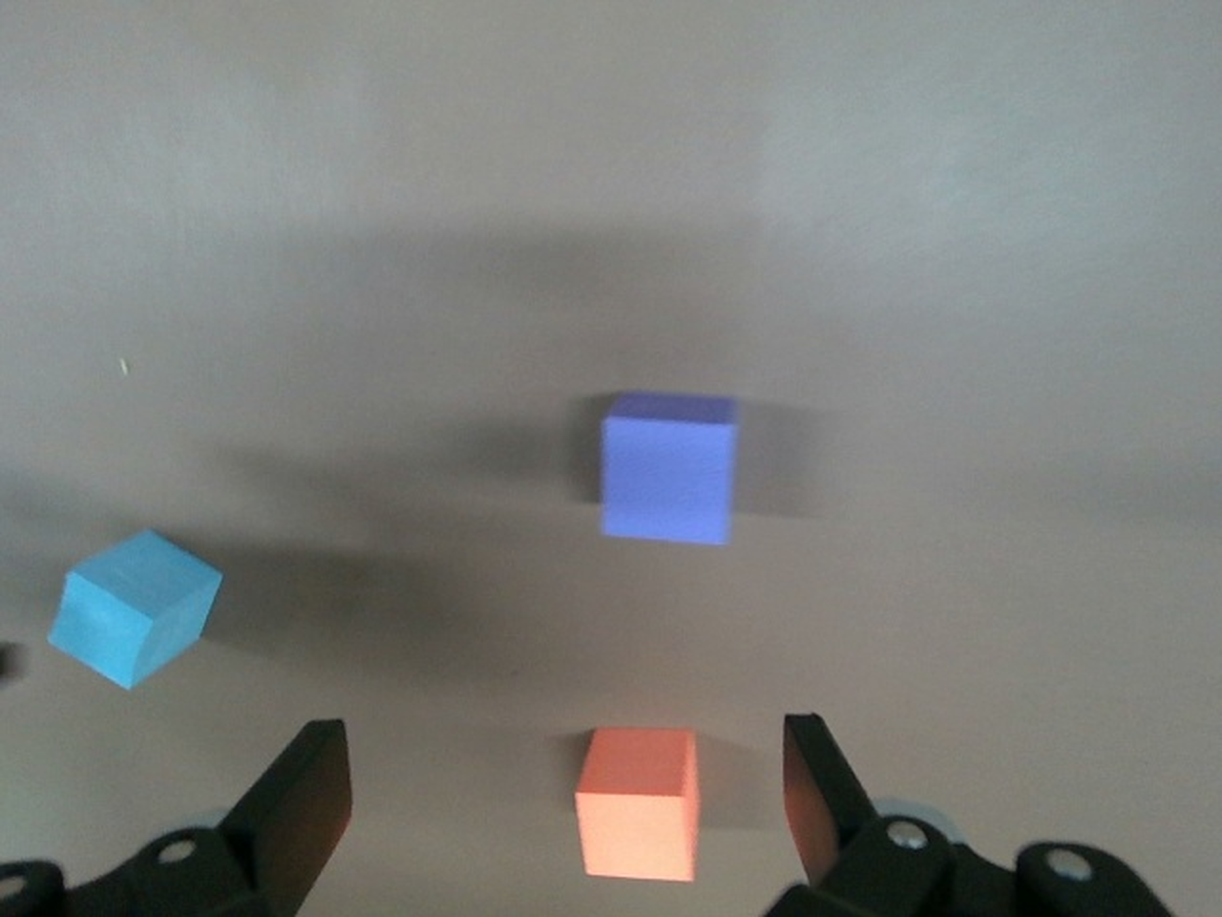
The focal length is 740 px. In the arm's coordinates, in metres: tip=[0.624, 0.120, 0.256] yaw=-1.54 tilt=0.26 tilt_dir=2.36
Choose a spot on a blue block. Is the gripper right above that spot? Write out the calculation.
Blue block: pixel (669, 444)
Going straight down, the gripper lands at: (666, 471)
Offset right in the image ~ 0.001 m
Offset up in the image ~ 0.013 m
Image right, in the arm's axes = (cos(yaw), sin(yaw)) = (cos(-1.54), sin(-1.54)) = (0.031, -1.000)
Image up, in the arm's axes = (-sin(yaw), cos(yaw)) = (1.000, 0.031)
Move = offset right * image right + offset up * image up = 0.001 * (0.031, -1.000) + 0.013 * (1.000, 0.031) = (0.013, -0.001) m
Goal = tip + move = (0.624, 0.120) + (0.013, -0.001) = (0.637, 0.119) m
Length of the move = sqrt(0.013**2 + (-0.001)**2) = 0.013 m
Lined up (within 0.02 m)? 0.013 < 0.02, so yes
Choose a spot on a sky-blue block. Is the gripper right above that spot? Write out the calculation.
Sky-blue block: pixel (138, 600)
Going straight down, the gripper lands at: (666, 471)
Offset right in the image ~ -0.320 m
Offset up in the image ~ -0.102 m
Image right, in the arm's axes = (cos(yaw), sin(yaw)) = (cos(-1.54), sin(-1.54)) = (0.031, -1.000)
Image up, in the arm's axes = (-sin(yaw), cos(yaw)) = (1.000, 0.031)
Move = offset right * image right + offset up * image up = -0.320 * (0.031, -1.000) + (-0.102) * (1.000, 0.031) = (-0.112, 0.317) m
Goal = tip + move = (0.624, 0.120) + (-0.112, 0.317) = (0.512, 0.437) m
Length of the move = sqrt((-0.112)**2 + 0.317**2) = 0.336 m
Lined up (within 0.02 m)? 0.336 >= 0.02, so no
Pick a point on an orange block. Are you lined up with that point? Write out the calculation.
Orange block: pixel (638, 791)
Going straight down, the gripper lands at: (666, 471)
Offset right in the image ~ -0.014 m
Offset up in the image ~ -0.194 m
Image right, in the arm's axes = (cos(yaw), sin(yaw)) = (cos(-1.54), sin(-1.54)) = (0.031, -1.000)
Image up, in the arm's axes = (-sin(yaw), cos(yaw)) = (1.000, 0.031)
Move = offset right * image right + offset up * image up = -0.014 * (0.031, -1.000) + (-0.194) * (1.000, 0.031) = (-0.194, 0.008) m
Goal = tip + move = (0.624, 0.120) + (-0.194, 0.008) = (0.430, 0.128) m
Length of the move = sqrt((-0.194)**2 + 0.008**2) = 0.194 m
Lined up (within 0.02 m)? 0.194 >= 0.02, so no
